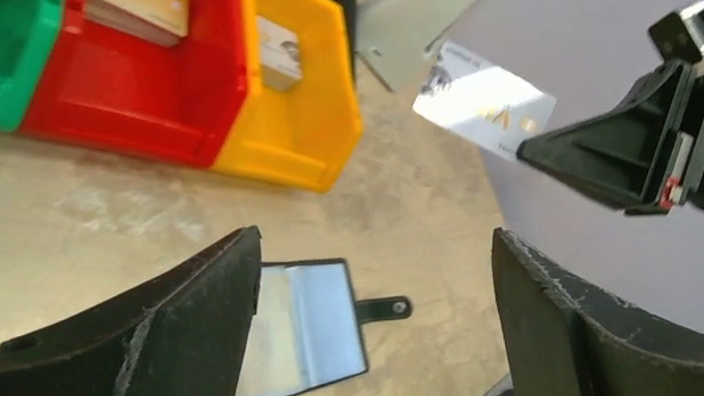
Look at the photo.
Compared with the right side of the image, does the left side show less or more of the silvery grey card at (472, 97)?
less

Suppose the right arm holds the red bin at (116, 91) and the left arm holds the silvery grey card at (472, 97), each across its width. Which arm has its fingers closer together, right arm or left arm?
left arm

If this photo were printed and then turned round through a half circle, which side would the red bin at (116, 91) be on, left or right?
right

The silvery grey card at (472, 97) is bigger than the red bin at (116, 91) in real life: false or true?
false

